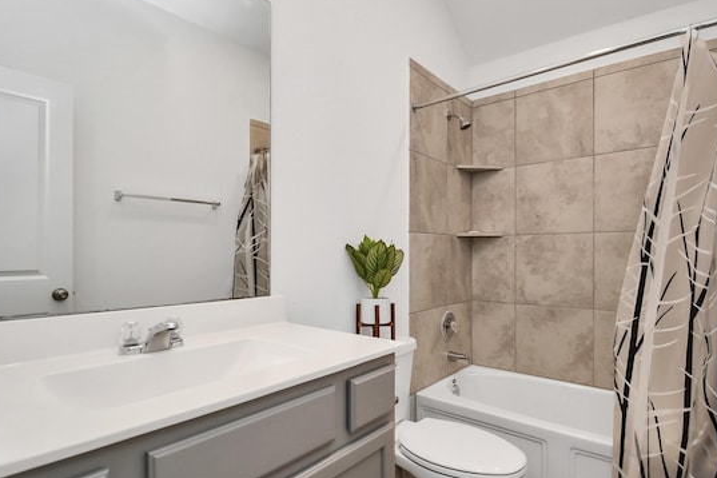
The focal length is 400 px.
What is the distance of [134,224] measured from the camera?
3.57 ft

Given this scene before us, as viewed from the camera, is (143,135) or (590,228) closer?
(143,135)

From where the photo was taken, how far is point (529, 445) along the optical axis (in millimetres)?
1678

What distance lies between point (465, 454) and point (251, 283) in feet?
3.08

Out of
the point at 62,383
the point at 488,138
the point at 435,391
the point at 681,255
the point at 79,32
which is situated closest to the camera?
the point at 62,383

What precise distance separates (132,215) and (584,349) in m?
2.23

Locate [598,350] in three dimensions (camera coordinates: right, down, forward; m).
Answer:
(1.30, 0.60, 2.08)

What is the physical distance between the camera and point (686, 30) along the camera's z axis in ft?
4.50

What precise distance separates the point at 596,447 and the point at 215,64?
1.98m

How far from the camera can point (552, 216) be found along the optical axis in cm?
226

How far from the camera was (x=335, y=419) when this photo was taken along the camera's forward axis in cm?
86

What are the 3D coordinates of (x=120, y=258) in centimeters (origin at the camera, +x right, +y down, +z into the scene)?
(-63, 5, 106)

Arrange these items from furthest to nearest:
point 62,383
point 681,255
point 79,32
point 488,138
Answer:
1. point 488,138
2. point 681,255
3. point 79,32
4. point 62,383

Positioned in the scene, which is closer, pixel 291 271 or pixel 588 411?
pixel 291 271

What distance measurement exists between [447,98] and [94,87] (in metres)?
1.51

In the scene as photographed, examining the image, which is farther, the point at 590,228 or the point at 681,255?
the point at 590,228

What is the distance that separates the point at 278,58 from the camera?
1441mm

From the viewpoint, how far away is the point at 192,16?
1238mm

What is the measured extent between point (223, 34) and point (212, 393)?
1.13 meters

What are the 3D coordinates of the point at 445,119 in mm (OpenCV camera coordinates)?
(506, -691, 2314)

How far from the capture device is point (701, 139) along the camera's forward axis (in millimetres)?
1373

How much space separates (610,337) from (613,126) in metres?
1.12

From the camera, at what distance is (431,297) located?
213 centimetres
